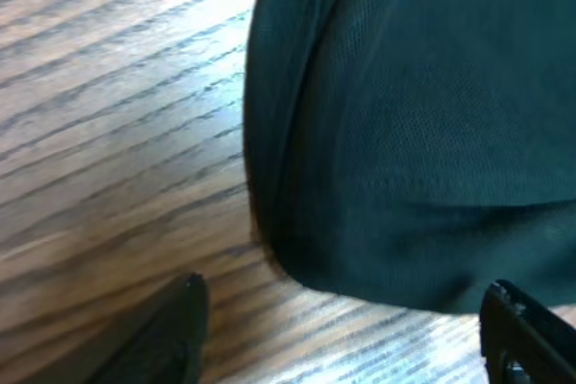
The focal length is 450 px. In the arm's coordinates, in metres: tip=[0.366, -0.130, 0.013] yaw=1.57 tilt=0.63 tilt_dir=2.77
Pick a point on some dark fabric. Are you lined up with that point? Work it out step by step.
Dark fabric: at (519, 88)
Spot straight below the gripper: (324, 278)
Offset right in the image ≈ 0.057 m
Offset up in the image ≈ 0.052 m
Image right, in the arm's axes = (cos(yaw), sin(yaw)) = (cos(1.57), sin(1.57)) = (0.001, 1.000)
Image up, in the arm's axes = (-sin(yaw), cos(yaw)) = (-1.000, 0.001)
Move = offset right × image right + offset up × image up = 0.057 × (0.001, 1.000) + 0.052 × (-1.000, 0.001) = (-0.052, 0.057) m
Goal = tip + move = (0.366, -0.130) + (-0.052, 0.057) = (0.314, -0.073) m
Distance to move = √((-0.052)² + 0.057²) = 0.077 m
Lined up (within 0.02 m)? 0.077 ≥ 0.02, so no
